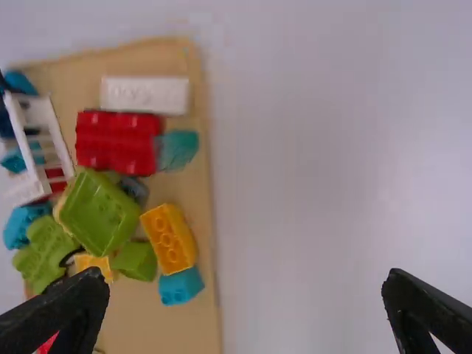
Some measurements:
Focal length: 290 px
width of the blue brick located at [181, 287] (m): 0.027
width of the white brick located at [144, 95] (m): 0.033
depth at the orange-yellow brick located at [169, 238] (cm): 27.0
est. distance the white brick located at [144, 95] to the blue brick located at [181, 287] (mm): 183
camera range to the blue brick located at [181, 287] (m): 0.267
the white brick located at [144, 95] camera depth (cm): 27.1
